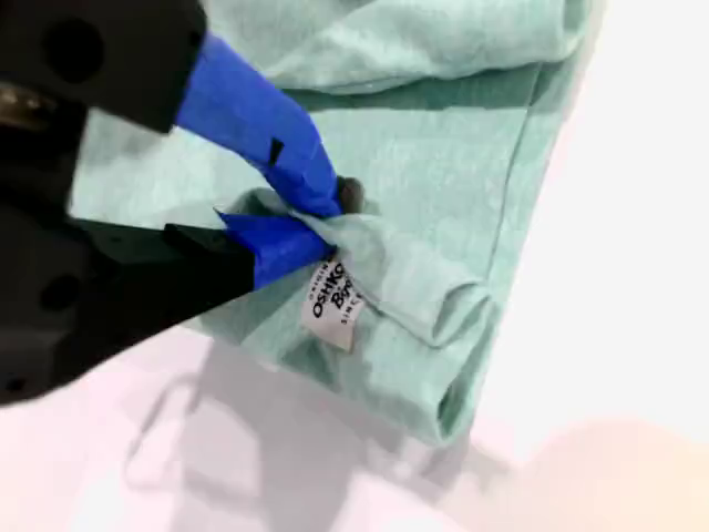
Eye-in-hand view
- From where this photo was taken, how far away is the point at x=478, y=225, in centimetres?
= 11.5
